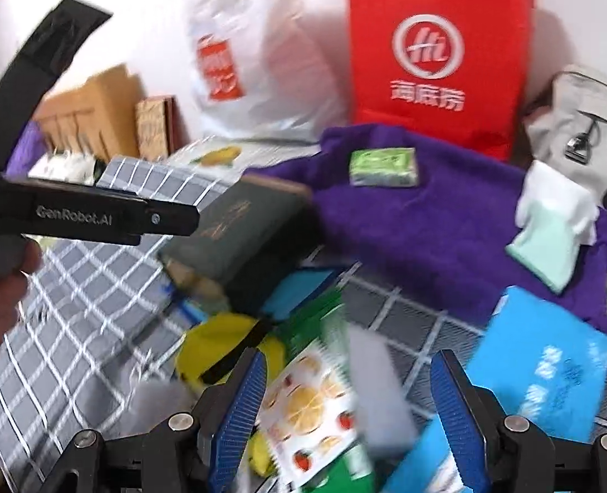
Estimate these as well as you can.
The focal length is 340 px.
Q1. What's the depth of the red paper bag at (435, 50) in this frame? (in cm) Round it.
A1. 34

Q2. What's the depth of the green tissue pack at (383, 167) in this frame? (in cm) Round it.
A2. 37

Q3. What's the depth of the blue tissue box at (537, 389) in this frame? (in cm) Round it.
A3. 14

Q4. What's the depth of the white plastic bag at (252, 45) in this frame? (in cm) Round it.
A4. 38

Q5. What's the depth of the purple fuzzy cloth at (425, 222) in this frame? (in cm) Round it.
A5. 33

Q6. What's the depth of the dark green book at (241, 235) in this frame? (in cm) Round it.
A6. 26

